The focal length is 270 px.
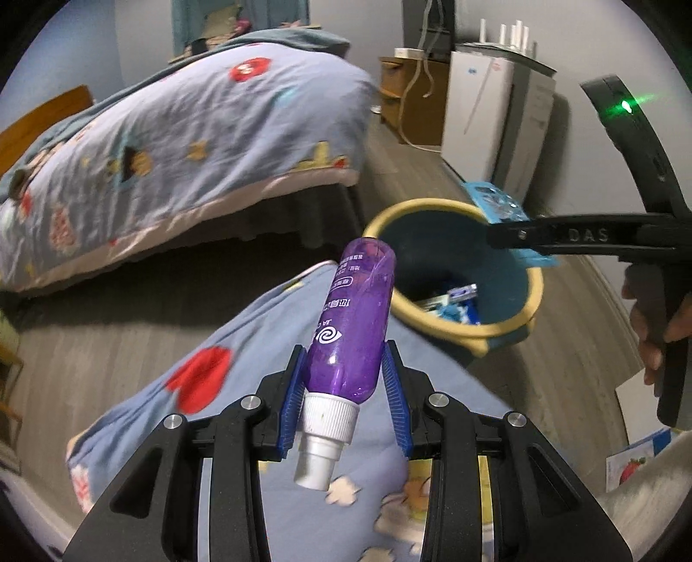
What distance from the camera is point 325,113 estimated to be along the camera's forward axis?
30.4cm

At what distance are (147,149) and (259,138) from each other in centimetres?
26.6

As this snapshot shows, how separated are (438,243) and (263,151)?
332 mm

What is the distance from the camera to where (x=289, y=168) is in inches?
13.09

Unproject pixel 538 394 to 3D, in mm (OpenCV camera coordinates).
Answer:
(420, 238, 435)

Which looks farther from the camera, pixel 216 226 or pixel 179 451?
pixel 216 226

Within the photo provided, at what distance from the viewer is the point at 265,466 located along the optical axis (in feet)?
0.663

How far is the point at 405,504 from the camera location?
175 mm

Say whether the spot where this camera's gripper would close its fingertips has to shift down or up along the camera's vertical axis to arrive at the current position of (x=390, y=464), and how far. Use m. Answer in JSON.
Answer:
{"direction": "down", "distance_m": 0.129}

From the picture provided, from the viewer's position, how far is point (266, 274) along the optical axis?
0.673 meters

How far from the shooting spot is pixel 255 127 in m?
0.339

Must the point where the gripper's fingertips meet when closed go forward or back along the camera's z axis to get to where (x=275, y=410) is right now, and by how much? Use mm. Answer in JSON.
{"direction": "back", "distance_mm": 58}

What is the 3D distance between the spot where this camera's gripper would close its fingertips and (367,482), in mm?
157

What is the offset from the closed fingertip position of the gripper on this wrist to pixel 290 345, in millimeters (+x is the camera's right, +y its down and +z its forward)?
(-61, 31, 152)

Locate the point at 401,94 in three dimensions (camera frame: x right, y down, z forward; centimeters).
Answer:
(28.0, -97.3, 108.1)

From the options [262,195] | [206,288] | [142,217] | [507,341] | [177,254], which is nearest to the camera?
[507,341]

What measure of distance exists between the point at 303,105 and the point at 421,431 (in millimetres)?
384

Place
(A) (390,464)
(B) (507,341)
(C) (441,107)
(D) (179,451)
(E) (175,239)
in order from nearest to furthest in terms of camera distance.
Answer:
1. (D) (179,451)
2. (A) (390,464)
3. (B) (507,341)
4. (E) (175,239)
5. (C) (441,107)

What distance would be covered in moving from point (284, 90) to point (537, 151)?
2.858ft

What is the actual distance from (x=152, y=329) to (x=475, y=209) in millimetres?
789

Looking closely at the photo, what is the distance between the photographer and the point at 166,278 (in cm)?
67.4

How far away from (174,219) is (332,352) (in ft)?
1.531

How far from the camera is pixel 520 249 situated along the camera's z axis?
0.149 metres

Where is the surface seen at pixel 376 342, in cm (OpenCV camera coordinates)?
(1.2, 2.3, 10.9)

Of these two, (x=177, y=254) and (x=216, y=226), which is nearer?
(x=216, y=226)

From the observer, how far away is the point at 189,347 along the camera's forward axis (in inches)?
21.11

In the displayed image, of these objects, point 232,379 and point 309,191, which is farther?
point 309,191
